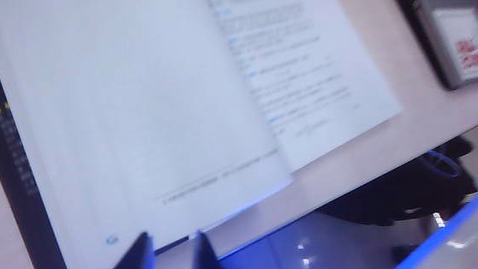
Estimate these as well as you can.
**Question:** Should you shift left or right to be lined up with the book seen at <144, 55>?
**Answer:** Left

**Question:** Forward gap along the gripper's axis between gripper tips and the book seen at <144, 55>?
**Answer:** Roughly 0.156 meters

